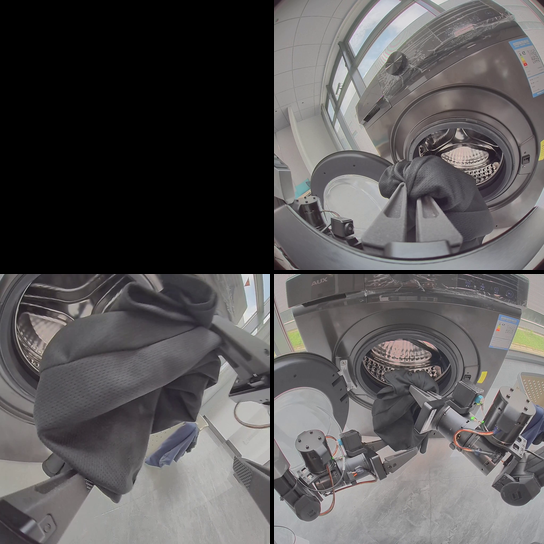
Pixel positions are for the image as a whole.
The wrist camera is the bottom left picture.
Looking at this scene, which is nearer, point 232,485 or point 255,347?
point 255,347

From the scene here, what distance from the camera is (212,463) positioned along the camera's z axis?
1322 mm

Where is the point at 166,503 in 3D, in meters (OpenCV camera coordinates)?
(0.147, 0.511, 0.656)

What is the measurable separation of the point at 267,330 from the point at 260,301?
1.786 feet

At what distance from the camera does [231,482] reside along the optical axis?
1185 millimetres

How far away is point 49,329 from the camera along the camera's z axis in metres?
0.41

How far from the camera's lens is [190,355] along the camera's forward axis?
8.0 cm

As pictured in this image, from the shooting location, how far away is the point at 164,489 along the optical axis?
73.2cm

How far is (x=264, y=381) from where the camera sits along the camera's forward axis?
84 mm

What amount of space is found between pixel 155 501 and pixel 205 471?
728 mm

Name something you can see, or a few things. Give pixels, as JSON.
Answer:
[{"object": "garment", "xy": [123, 384]}]

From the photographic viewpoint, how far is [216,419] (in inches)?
84.41

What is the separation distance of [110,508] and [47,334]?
0.68 meters

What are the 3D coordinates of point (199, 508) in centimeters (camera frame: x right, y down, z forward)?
(37.8, 66.2, 73.2)

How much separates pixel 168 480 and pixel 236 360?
860 mm

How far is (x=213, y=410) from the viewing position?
217.2cm

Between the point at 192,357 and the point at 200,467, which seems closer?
the point at 192,357

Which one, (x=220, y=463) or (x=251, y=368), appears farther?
(x=220, y=463)
